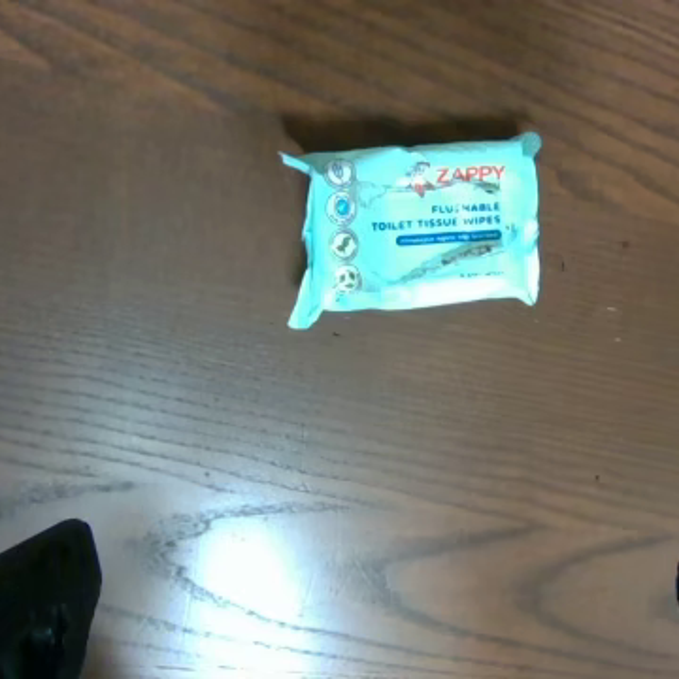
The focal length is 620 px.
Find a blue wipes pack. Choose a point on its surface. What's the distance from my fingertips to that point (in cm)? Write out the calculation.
Where the fingertips would meet: pixel (379, 557), depth ≈ 9.5 cm
Blue wipes pack: pixel (421, 234), depth ≈ 27.5 cm
Forward = object depth - fingertip depth = 27.5 - 9.5 = 18.0 cm
Right of the fingertips ≈ 1.7 cm
Down from the fingertips ≈ -8.1 cm
Straight-line distance = √(forward² + right² + down²) = √(18.0² + 1.7² + (-8.1)²) = 19.8 cm
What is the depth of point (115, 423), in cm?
29.2
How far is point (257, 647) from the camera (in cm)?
32.8
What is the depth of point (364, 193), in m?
0.265
